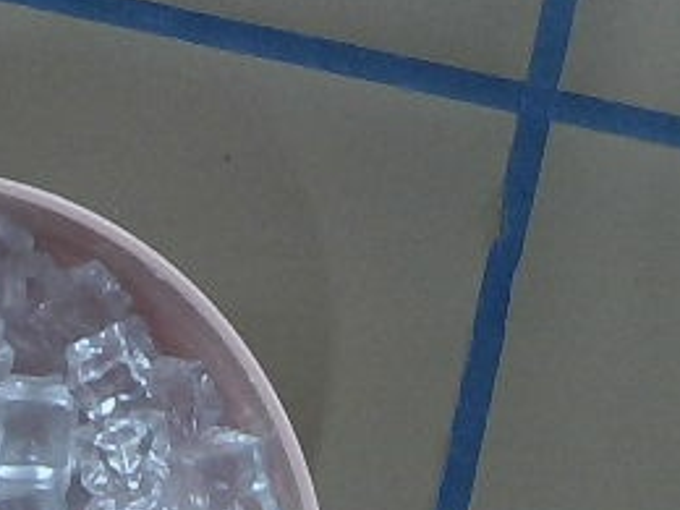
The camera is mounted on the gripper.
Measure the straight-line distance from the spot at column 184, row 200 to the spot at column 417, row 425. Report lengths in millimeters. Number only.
99

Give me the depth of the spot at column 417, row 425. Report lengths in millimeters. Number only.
385

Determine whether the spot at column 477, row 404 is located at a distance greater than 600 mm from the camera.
No.

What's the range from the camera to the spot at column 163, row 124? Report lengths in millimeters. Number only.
375

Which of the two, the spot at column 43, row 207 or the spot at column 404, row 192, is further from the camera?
spot at column 404, row 192

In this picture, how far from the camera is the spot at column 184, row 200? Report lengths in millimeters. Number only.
377

